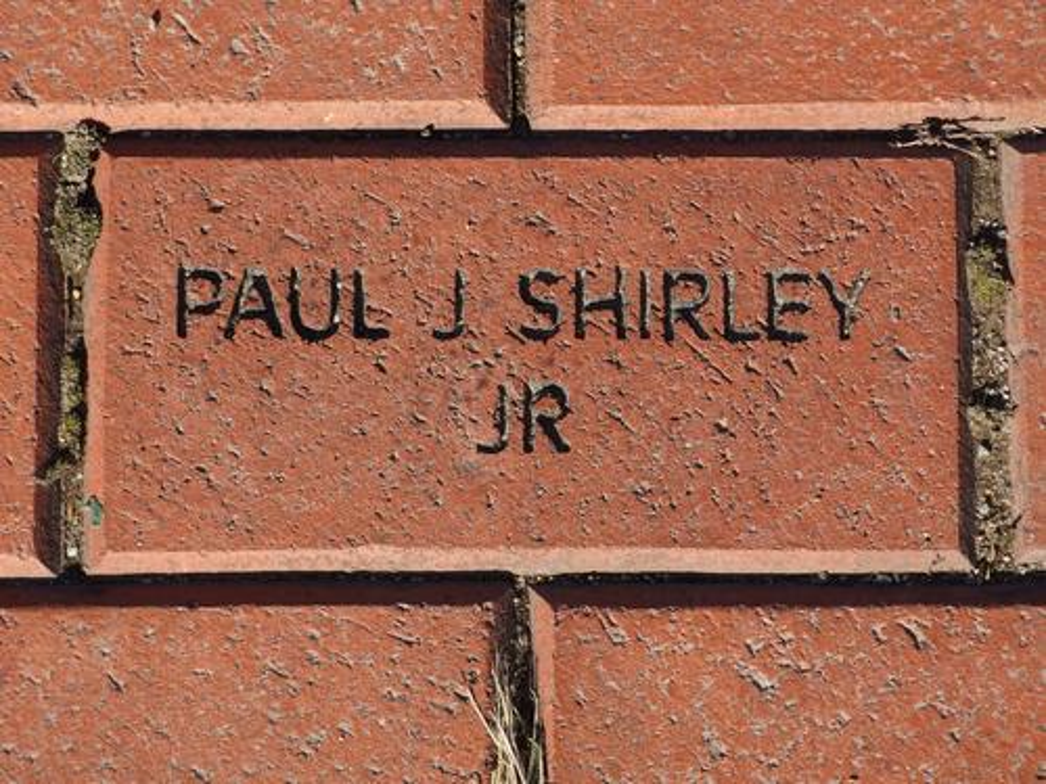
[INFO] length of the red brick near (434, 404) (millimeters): 192
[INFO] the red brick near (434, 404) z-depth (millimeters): 430
